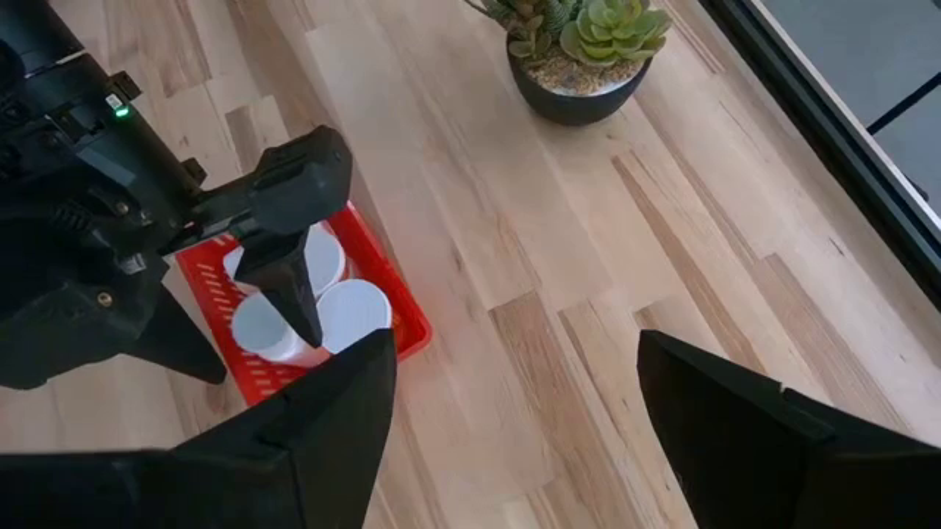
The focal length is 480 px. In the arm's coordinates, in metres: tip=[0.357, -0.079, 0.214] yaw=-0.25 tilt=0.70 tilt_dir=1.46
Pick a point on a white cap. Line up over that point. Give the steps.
White cap: at (355, 309)
Going straight down, the gripper lands at: (531, 402)
Gap right in the picture: about -0.099 m
Gap up in the picture: about 0.049 m
Picture right, in the arm's axes = (cos(yaw), sin(yaw)) = (cos(-0.25), sin(-0.25)) = (0.969, -0.247)
Picture up, in the arm's axes = (-sin(yaw), cos(yaw)) = (0.247, 0.969)
Move = gap right * picture right + gap up * picture up = -0.099 * (0.969, -0.247) + 0.049 * (0.247, 0.969) = (-0.084, 0.072) m
New position = tip + move = (0.357, -0.079) + (-0.084, 0.072) = (0.273, -0.007) m
Distance to move = sqrt((-0.084)^2 + 0.072^2) = 0.111 m
Lined up to begin with (within 0.02 m)? 0.111 >= 0.02, so no
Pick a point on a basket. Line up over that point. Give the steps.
Basket: at (259, 375)
Going straight down, the gripper lands at: (531, 402)
Gap right in the picture: about -0.162 m
Gap up in the picture: about 0.013 m
Picture right, in the arm's axes = (cos(yaw), sin(yaw)) = (cos(-0.25), sin(-0.25)) = (0.969, -0.247)
Picture up, in the arm's axes = (-sin(yaw), cos(yaw)) = (0.247, 0.969)
Move = gap right * picture right + gap up * picture up = -0.162 * (0.969, -0.247) + 0.013 * (0.247, 0.969) = (-0.154, 0.053) m
New position = tip + move = (0.357, -0.079) + (-0.154, 0.053) = (0.203, -0.026) m
Distance to move = sqrt((-0.154)^2 + 0.053^2) = 0.163 m
Lined up to begin with (within 0.02 m)? 0.163 >= 0.02, so no
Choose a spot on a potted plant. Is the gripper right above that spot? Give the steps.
Potted plant: at (582, 43)
Going straight down, the gripper lands at: (531, 402)
Gap right in the picture: about 0.042 m
Gap up in the picture: about 0.220 m
Picture right, in the arm's axes = (cos(yaw), sin(yaw)) = (cos(-0.25), sin(-0.25)) = (0.969, -0.247)
Picture up, in the arm's axes = (-sin(yaw), cos(yaw)) = (0.247, 0.969)
Move = gap right * picture right + gap up * picture up = 0.042 * (0.969, -0.247) + 0.220 * (0.247, 0.969) = (0.095, 0.203) m
New position = tip + move = (0.357, -0.079) + (0.095, 0.203) = (0.452, 0.124) m
Distance to move = sqrt(0.095^2 + 0.203^2) = 0.224 m
Lined up (within 0.02 m)? 0.224 >= 0.02, so no
